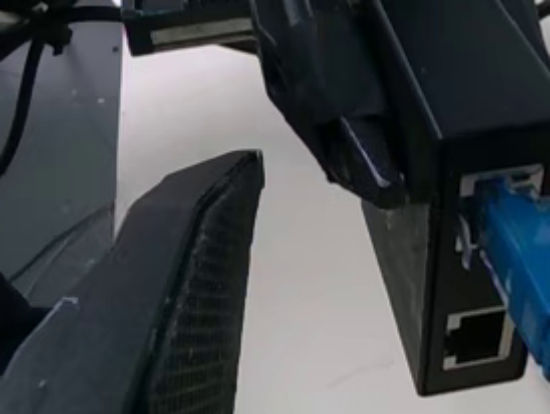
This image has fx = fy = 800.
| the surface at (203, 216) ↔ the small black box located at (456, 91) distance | 2 inches. |
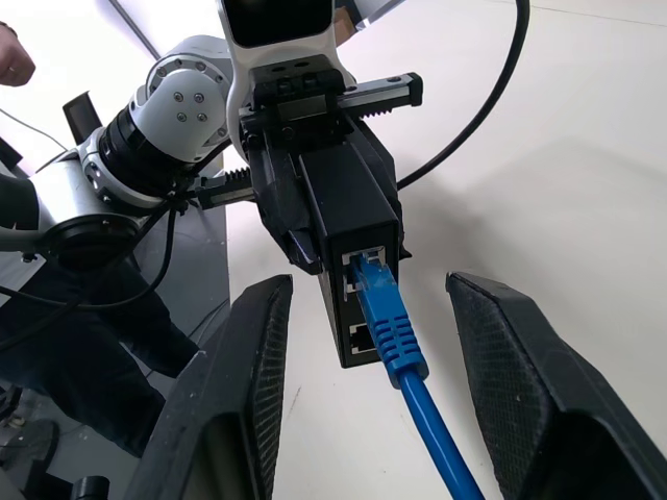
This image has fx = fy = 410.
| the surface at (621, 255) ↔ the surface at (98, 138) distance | 12 inches. |
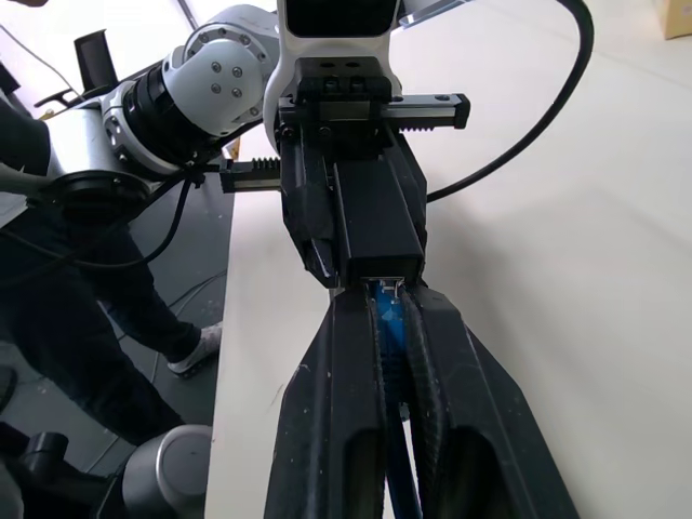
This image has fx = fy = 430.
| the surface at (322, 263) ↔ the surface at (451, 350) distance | 2 inches. |
